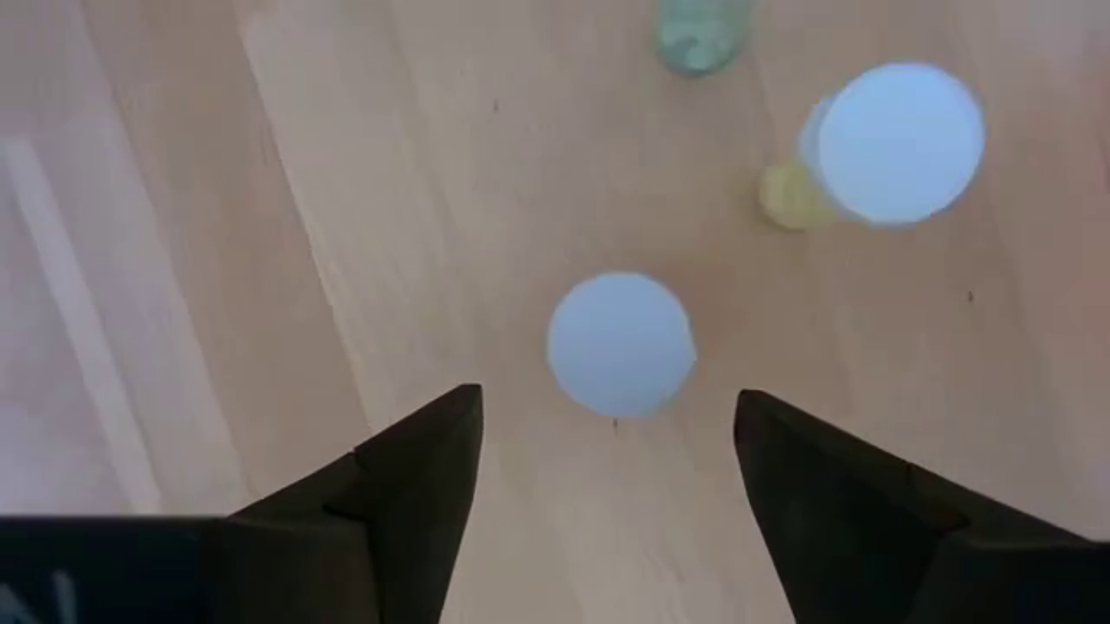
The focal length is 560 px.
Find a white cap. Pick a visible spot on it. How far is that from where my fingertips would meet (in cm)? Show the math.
Where the fingertips would meet: pixel (612, 416), depth ≈ 11.0 cm
White cap: pixel (621, 354), depth ≈ 10.5 cm
Forward = object depth − fingertip depth = 10.5 − 11.0 = -0.5 cm
Right of the fingertips ≈ 0.1 cm
Down from the fingertips ≈ -1.2 cm
Distance = √(forward² + right² + down²) = √((-0.5)² + 0.1² + (-1.2)²) = 1.3 cm
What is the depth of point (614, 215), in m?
0.163
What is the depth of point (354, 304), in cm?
17.5
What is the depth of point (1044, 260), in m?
0.149
